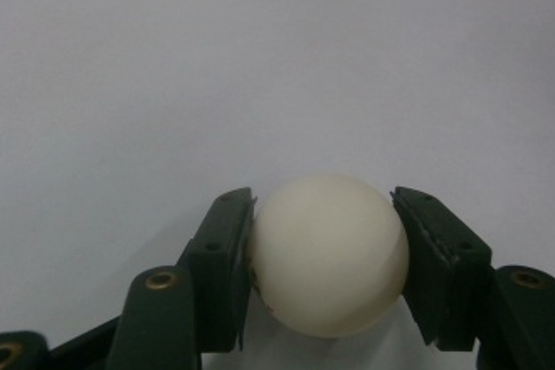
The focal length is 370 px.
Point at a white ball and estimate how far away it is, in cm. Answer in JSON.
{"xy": [328, 249], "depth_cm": 6.7}
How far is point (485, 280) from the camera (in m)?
0.066
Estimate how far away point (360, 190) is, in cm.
7.8
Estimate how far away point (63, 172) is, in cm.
12.5
